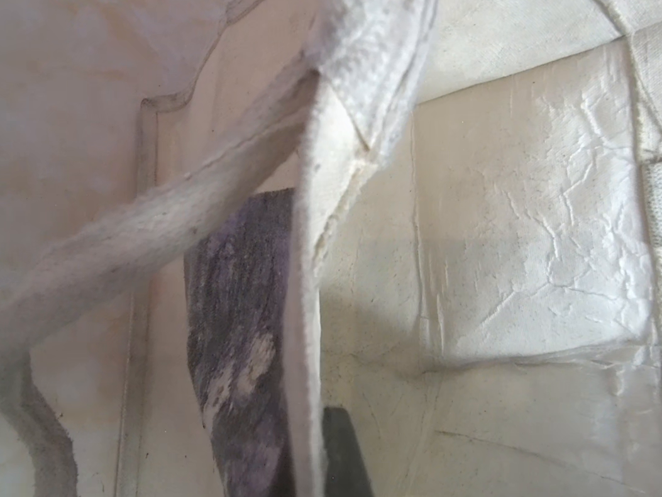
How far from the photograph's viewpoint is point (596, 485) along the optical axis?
0.853 ft

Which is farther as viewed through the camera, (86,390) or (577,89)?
(86,390)

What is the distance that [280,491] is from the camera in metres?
0.074

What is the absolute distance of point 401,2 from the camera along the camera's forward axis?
7.3cm

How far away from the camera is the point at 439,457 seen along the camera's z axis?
0.293 metres

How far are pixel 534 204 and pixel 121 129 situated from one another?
29.2 centimetres

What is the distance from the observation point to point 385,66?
2.94 inches

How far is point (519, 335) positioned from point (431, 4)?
0.249 m

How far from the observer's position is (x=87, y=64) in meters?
0.301

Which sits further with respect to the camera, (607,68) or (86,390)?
(86,390)

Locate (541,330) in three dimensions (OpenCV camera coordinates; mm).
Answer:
(131, 46, 277)

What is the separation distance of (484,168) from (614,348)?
0.123m

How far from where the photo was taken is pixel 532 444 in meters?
0.278

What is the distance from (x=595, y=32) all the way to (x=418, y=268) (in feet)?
0.543

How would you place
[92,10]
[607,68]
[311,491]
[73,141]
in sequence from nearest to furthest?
[311,491]
[607,68]
[73,141]
[92,10]

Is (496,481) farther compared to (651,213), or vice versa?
(496,481)

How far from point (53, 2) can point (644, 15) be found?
0.377 m

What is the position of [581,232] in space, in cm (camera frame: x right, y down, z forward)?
(14.3, -1.0, 25.0)

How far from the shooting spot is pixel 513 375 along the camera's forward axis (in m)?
0.291

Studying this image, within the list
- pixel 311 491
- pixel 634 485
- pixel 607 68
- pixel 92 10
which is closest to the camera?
pixel 311 491

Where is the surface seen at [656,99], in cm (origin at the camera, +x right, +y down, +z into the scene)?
(15.9, -6.9, 20.8)

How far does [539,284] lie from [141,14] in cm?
35.9

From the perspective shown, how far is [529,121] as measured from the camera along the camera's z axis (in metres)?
0.246
